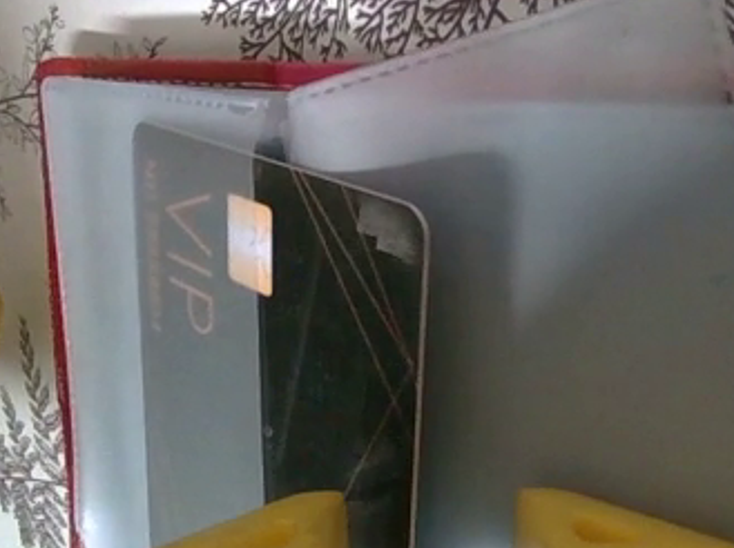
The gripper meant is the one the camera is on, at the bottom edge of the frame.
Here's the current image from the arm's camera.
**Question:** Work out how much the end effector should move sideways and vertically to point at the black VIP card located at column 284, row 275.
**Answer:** left: 1.8 cm, up: 1.6 cm

